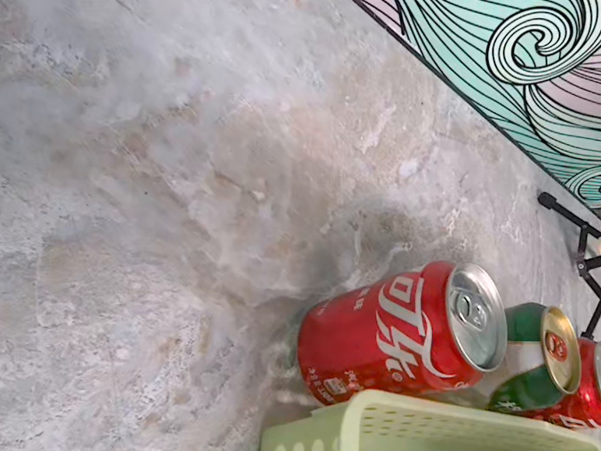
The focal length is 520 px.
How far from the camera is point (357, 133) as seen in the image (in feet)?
1.389

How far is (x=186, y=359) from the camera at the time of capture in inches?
11.01

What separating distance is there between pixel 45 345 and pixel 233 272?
99 millimetres

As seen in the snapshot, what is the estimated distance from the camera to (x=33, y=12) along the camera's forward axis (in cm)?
29.0

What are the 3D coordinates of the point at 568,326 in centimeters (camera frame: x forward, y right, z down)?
(32.2, 18.2, 6.4)

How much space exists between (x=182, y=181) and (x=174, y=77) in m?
0.060

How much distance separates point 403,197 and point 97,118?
238mm

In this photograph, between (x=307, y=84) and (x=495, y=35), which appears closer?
(x=307, y=84)

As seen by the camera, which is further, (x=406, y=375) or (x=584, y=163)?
(x=584, y=163)

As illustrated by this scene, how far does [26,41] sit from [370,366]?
0.714 feet

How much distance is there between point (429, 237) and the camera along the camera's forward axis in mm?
450

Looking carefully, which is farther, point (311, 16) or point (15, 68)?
point (311, 16)

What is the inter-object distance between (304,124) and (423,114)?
0.542 ft

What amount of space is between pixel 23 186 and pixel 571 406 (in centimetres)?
35.0

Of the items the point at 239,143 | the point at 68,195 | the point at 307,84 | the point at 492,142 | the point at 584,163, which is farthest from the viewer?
the point at 584,163

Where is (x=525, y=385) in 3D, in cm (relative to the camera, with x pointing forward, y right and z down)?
(30.0, 14.0, 9.4)

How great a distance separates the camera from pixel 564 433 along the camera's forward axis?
0.339 meters

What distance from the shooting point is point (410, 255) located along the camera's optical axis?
1.388ft

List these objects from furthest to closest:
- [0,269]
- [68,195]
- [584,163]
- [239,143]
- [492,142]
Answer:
[584,163] → [492,142] → [239,143] → [68,195] → [0,269]

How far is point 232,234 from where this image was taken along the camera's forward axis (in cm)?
32.0

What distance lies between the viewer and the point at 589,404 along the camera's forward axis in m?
0.334

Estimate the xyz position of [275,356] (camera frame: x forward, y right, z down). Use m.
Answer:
(0.313, -0.012, 0.073)

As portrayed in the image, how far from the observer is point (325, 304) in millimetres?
319
